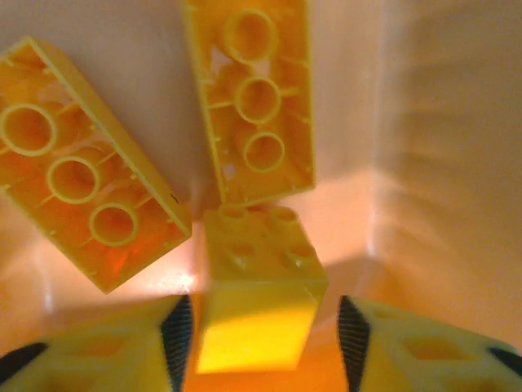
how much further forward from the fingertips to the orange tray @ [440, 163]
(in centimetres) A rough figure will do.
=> roughly 3 centimeters
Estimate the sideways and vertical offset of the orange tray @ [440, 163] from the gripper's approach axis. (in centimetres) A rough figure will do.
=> right by 6 centimeters; up by 3 centimeters
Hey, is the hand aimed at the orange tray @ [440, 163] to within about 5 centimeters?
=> no
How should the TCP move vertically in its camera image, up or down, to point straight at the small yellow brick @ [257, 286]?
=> up
